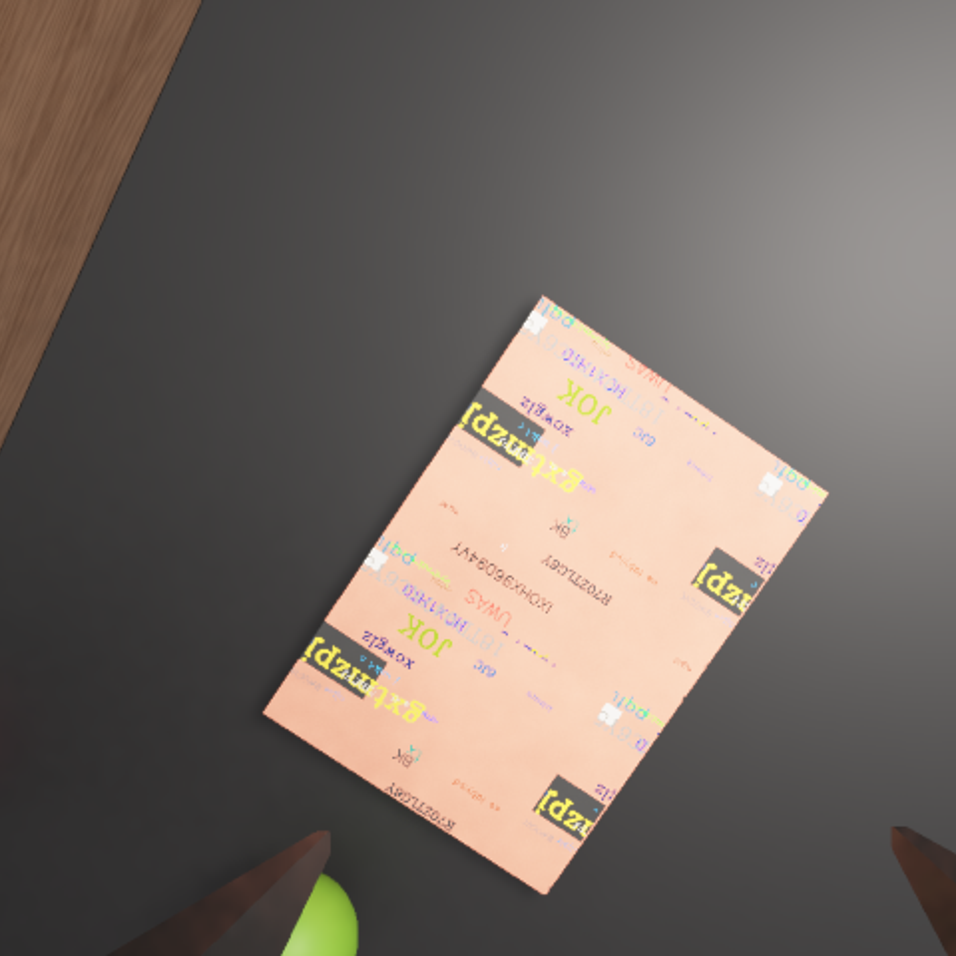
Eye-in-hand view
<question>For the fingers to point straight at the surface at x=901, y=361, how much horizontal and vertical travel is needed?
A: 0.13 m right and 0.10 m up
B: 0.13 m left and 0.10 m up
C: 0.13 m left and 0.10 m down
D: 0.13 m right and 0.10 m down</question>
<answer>A: 0.13 m right and 0.10 m up</answer>
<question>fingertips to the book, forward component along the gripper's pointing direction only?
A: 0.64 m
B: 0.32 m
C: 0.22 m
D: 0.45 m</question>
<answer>C: 0.22 m</answer>
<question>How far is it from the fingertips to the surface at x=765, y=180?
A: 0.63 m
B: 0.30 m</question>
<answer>B: 0.30 m</answer>
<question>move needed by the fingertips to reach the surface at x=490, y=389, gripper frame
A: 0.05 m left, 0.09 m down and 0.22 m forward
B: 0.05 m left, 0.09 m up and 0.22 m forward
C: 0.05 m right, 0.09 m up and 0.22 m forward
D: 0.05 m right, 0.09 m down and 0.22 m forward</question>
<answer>B: 0.05 m left, 0.09 m up and 0.22 m forward</answer>
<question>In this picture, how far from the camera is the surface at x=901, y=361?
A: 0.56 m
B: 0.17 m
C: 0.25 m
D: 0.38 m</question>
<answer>D: 0.38 m</answer>
